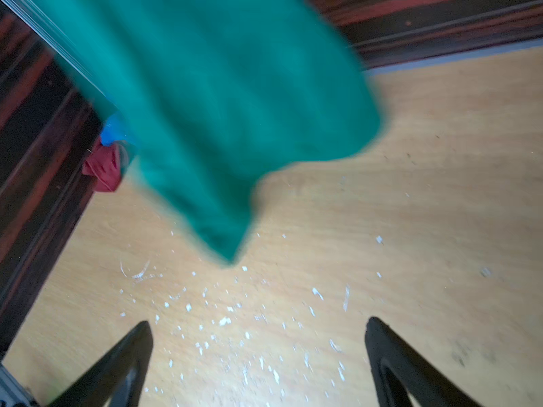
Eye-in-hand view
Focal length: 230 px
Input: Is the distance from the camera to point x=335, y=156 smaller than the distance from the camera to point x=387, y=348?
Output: Nope.
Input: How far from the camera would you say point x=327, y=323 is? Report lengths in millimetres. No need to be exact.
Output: 304 millimetres.
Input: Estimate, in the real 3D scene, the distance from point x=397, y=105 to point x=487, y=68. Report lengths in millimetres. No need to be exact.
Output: 131 millimetres.
